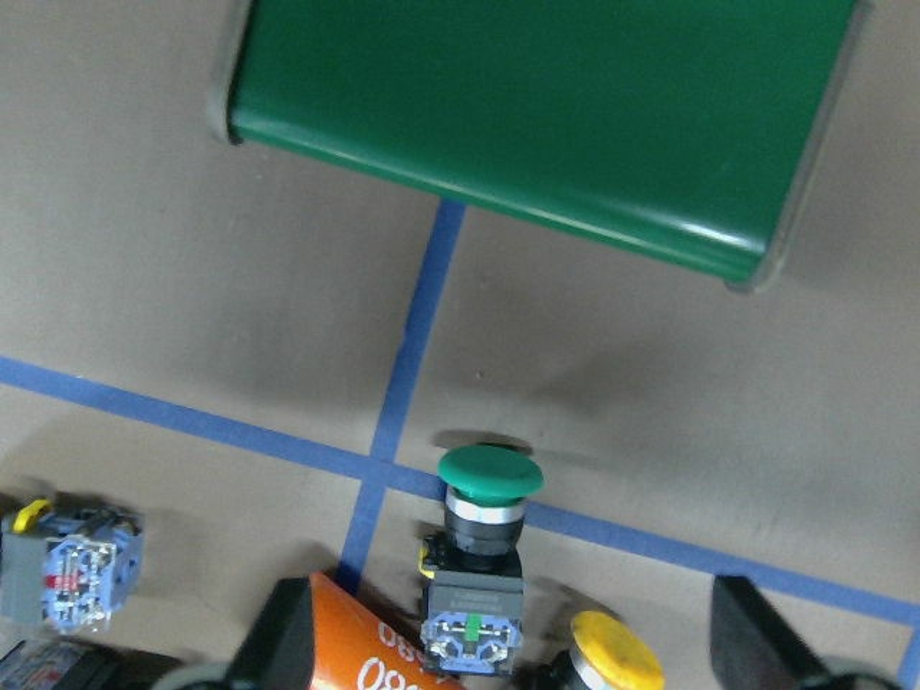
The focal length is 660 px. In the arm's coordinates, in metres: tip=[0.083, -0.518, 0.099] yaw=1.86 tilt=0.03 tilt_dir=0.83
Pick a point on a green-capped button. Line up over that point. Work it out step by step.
Green-capped button: at (490, 475)
Where the gripper would land: (496, 489)
Gap right in the image ≈ -0.002 m
Gap up in the image ≈ 0.004 m
Image right, in the arm's axes = (cos(yaw), sin(yaw)) = (cos(1.86), sin(1.86)) = (-0.285, 0.958)
Image up, in the arm's axes = (-sin(yaw), cos(yaw)) = (-0.958, -0.285)
Move = gap right * image right + gap up * image up = -0.002 * (-0.285, 0.958) + 0.004 * (-0.958, -0.285) = (-0.003, -0.003) m
Target = tip + move = (0.083, -0.518) + (-0.003, -0.003) = (0.080, -0.521) m
Length of the move = sqrt((-0.003)^2 + (-0.003)^2) = 0.004 m
Lined up already (within 0.02 m)? 0.004 < 0.02, so yes
